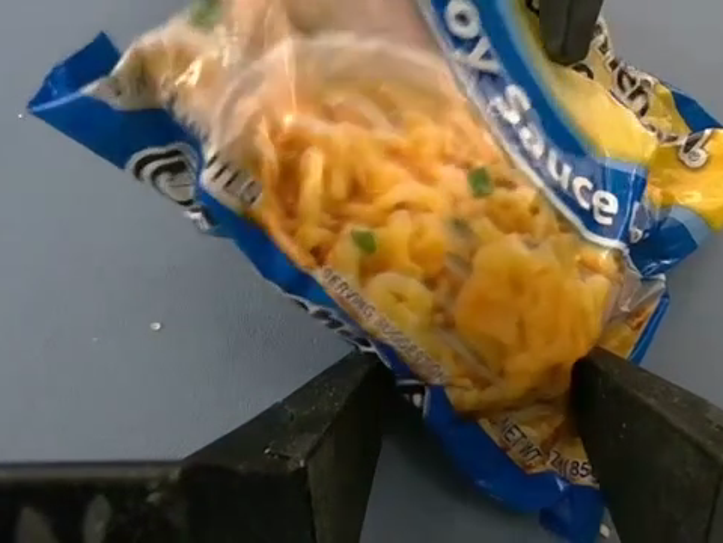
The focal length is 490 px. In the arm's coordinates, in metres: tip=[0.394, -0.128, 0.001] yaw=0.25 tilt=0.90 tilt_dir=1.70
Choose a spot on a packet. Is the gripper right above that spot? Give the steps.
Packet: pixel (431, 258)
Where the gripper would land: (480, 361)
Offset right in the image ≈ -0.016 m
Offset up in the image ≈ 0.005 m
Image right, in the arm's axes = (cos(yaw), sin(yaw)) = (cos(0.25), sin(0.25)) = (0.969, 0.247)
Image up, in the arm's axes = (-sin(yaw), cos(yaw)) = (-0.247, 0.969)
Move = offset right × image right + offset up × image up = -0.016 × (0.969, 0.247) + 0.005 × (-0.247, 0.969) = (-0.017, 0.001) m
Goal = tip + move = (0.394, -0.128) + (-0.017, 0.001) = (0.377, -0.127) m
Distance to move = √((-0.017)² + 0.001²) = 0.017 m
Lined up (within 0.02 m)? 0.017 < 0.02, so yes
